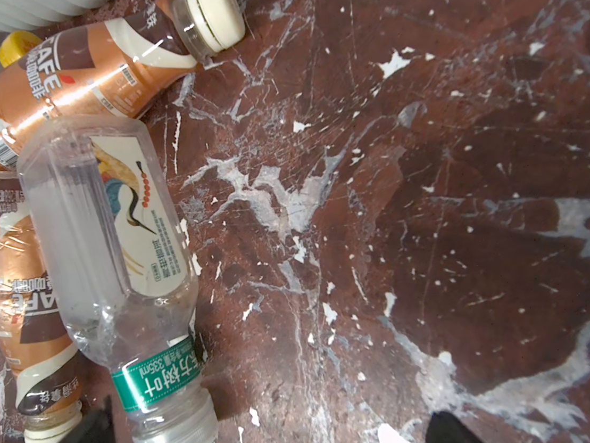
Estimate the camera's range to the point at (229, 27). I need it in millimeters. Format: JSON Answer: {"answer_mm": 176}
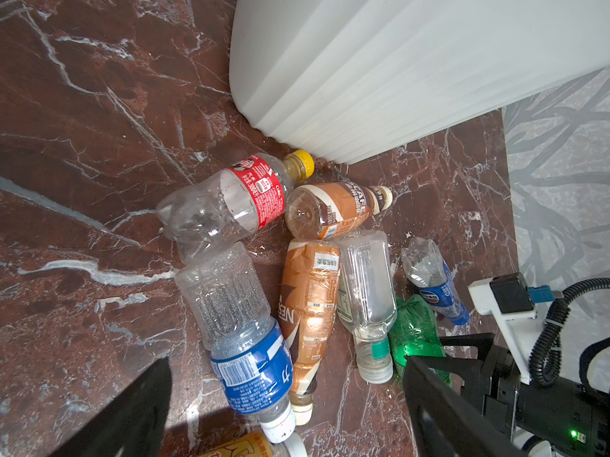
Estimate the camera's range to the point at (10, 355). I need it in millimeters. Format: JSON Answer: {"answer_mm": 162}
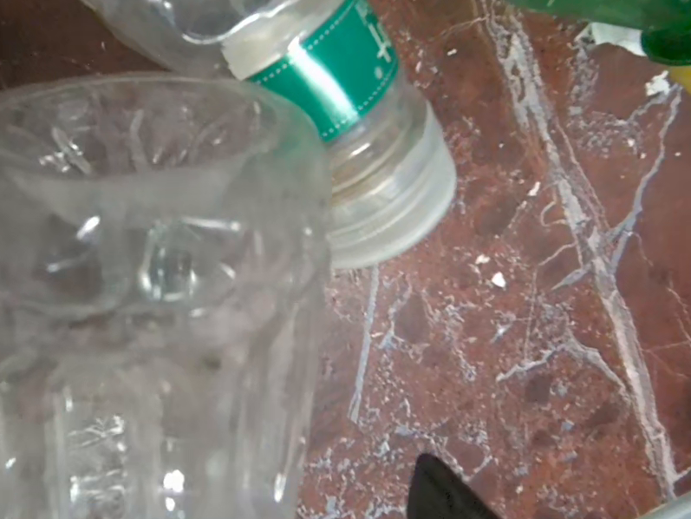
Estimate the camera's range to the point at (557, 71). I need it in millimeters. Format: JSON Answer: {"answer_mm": 190}
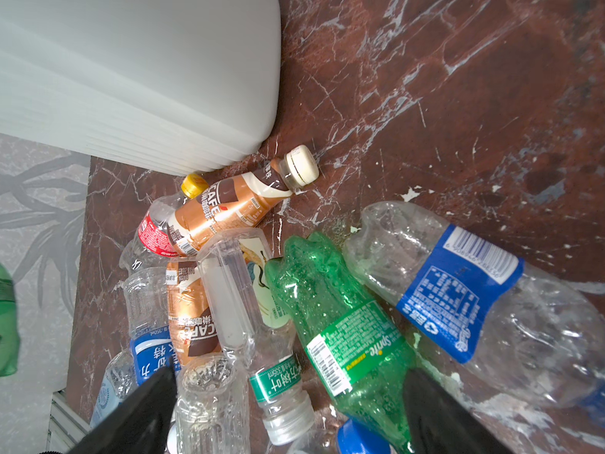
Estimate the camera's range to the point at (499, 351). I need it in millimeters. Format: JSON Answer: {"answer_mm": 137}
